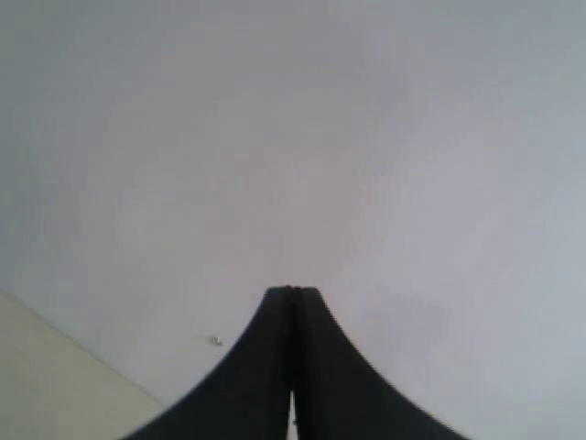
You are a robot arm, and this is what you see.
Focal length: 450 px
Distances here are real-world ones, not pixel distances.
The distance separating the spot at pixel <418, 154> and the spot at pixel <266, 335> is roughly 59.1 cm.
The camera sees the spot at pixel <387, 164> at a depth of 64.2 cm.
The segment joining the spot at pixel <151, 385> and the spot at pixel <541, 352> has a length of 61.1 cm.
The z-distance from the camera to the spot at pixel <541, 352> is 73.3 cm.
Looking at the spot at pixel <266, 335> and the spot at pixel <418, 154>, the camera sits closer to the spot at pixel <266, 335>.
